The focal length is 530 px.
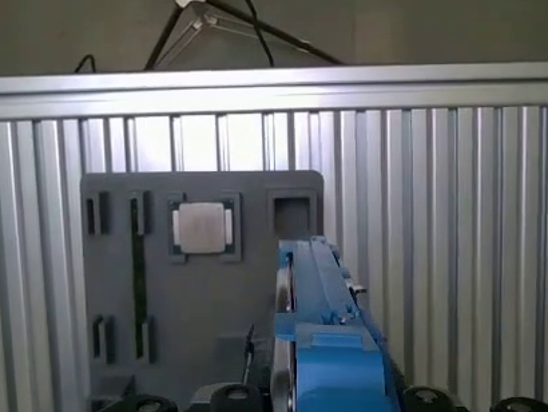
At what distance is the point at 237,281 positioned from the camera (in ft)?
1.49

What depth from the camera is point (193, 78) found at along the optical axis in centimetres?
44.7

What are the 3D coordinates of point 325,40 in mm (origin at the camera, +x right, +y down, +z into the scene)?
(118, -380, 1212)

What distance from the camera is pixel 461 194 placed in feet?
1.50

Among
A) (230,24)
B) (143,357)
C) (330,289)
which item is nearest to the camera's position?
(330,289)

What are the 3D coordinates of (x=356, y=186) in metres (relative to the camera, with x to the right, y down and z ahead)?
(0.071, -0.017, 0.456)

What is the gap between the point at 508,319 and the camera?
0.47 meters

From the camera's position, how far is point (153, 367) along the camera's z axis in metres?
0.46

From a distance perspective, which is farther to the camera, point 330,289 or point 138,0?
point 138,0

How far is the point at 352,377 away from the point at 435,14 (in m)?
1.25

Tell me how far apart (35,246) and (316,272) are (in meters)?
0.35

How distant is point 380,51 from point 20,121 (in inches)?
36.98

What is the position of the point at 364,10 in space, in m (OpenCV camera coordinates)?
(0.208, -0.451, 1.212)

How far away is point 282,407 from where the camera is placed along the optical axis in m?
0.11

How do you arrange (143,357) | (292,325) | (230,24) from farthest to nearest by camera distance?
(230,24), (143,357), (292,325)

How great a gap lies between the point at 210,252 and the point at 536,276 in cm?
28.6

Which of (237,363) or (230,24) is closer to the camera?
(237,363)

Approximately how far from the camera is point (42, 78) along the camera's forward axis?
433mm

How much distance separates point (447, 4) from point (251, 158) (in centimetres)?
96.9

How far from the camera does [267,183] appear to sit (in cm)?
44.6

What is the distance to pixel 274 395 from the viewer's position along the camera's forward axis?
0.12 m

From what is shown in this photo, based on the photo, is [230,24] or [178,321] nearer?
[178,321]

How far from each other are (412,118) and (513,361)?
0.23 m
